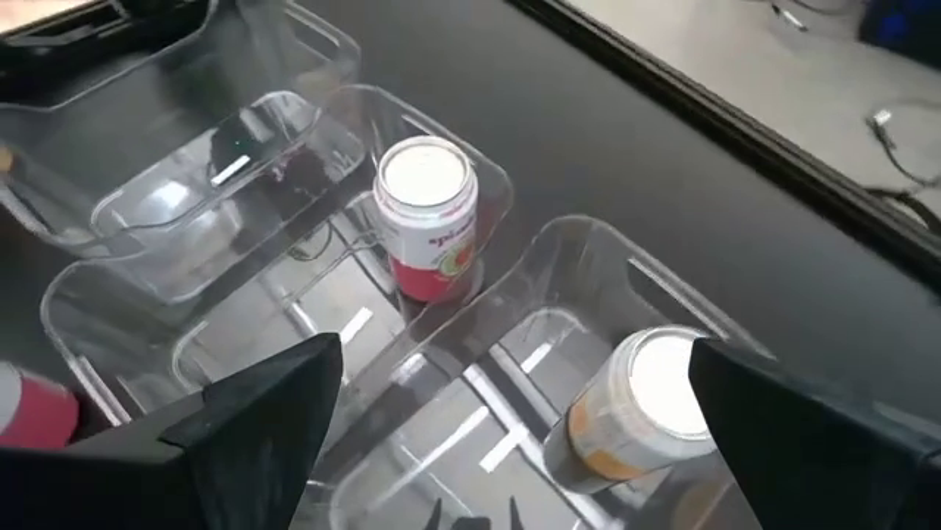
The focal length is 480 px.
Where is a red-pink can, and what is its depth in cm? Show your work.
Pixel: (427, 178)
Edges: (380, 218), (475, 218)
Size in pixels = 475 - 380 = 95 px
True size ≈ 5.9 cm
Distance = focal length × true size / size in pixels = 480 × 5.9 / 95 = 29.8 cm
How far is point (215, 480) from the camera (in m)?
0.06
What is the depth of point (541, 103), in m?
0.50
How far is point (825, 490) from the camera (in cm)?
7.1
